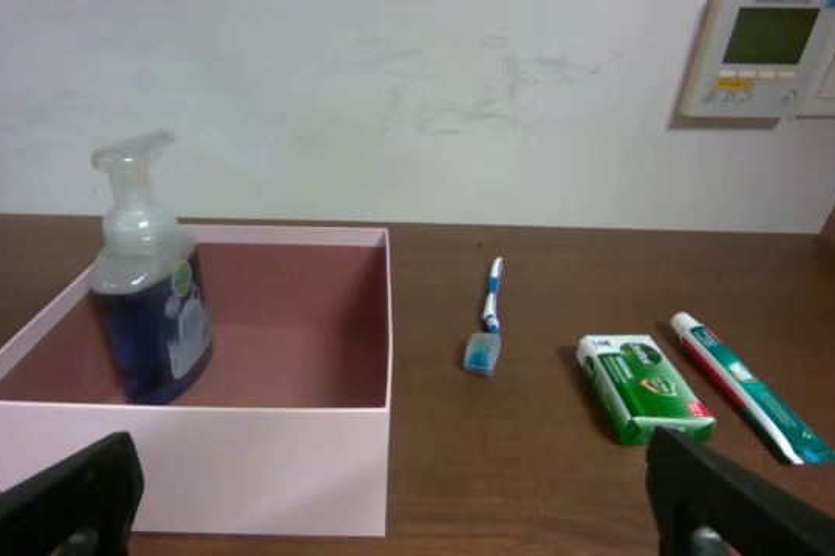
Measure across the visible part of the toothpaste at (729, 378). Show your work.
Physical span ≈ 13.6 cm
Edge pixels: (671, 323), (818, 462)
Span in pixels = sqrt((818 - 671)^2 + (462 - 323)^2) = 202 px
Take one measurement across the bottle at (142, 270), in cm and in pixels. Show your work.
Physical span ≈ 6.5 cm
Edge pixels: (91, 281), (198, 260)
Span in pixels = sqrt((198 - 91)^2 + (281 - 260)^2) = 109 px
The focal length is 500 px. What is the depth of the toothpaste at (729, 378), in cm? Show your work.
Distance = focal length * physical span / span in pixels = 500 * 13.6 / 202 = 33.7 cm
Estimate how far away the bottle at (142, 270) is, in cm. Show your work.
Distance = focal length * physical span / span in pixels = 500 * 6.5 / 109 = 29.8 cm
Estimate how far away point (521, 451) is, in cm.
31.1
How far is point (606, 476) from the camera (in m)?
0.30
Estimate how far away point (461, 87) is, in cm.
55.1
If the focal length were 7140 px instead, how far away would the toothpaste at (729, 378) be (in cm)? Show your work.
Distance = focal length * physical span / span in pixels = 7140 * 13.6 / 202 = 480.7 cm
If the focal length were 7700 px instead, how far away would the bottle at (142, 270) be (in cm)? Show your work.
Distance = focal length * physical span / span in pixels = 7700 * 6.5 / 109 = 459.2 cm
